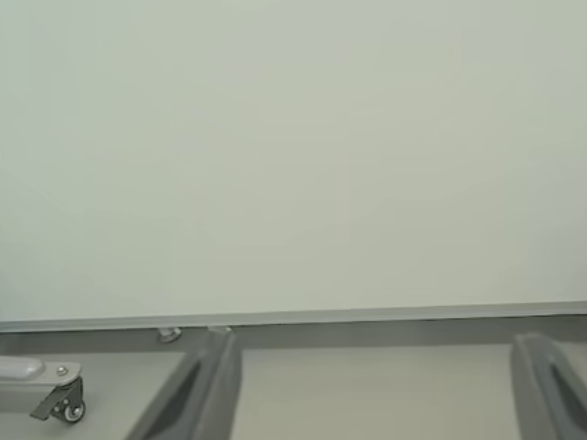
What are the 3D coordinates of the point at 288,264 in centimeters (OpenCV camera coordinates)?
(-0.4, 6.2, 94.6)

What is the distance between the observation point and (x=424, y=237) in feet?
2.865

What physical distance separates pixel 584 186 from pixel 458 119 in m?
0.170

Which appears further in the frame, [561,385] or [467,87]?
[467,87]

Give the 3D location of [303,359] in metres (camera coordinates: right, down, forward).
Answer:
(0.018, 0.212, 1.018)

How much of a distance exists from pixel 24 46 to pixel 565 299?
2.487 feet

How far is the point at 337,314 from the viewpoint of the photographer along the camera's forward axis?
3.148 ft

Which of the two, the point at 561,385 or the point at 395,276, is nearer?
the point at 561,385

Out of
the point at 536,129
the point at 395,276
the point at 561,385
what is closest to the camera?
the point at 561,385

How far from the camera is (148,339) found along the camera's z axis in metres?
1.152

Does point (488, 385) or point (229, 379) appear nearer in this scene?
point (229, 379)

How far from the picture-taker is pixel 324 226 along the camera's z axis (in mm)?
904

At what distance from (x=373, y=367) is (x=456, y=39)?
458mm

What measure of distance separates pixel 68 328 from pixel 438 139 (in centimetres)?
66.9

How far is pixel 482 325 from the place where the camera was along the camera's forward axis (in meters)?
0.992

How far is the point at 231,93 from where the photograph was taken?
0.859m

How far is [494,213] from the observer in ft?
2.739

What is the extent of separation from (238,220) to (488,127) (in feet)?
1.140

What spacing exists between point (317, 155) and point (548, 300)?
359 mm

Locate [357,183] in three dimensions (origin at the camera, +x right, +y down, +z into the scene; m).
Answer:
(0.084, -0.045, 0.866)

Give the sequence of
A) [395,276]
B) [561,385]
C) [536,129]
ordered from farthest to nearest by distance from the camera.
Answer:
1. [395,276]
2. [536,129]
3. [561,385]

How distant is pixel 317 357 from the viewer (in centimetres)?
101.6

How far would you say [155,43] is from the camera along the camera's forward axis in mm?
858
